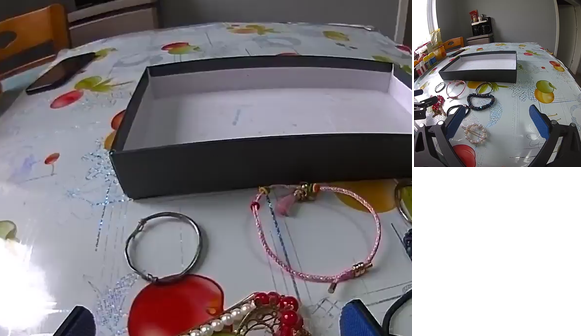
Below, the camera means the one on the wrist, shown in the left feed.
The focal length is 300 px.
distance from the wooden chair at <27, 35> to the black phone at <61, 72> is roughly 0.345 m
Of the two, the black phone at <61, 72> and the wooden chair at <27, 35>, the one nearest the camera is the black phone.
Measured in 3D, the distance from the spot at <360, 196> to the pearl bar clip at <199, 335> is 0.134 m.
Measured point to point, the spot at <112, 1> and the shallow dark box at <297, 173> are 1.115 m apart.
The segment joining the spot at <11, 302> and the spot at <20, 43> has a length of 0.787 m.
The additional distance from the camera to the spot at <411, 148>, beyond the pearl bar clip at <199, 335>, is 0.059 m.
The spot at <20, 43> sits 0.675 m from the camera.
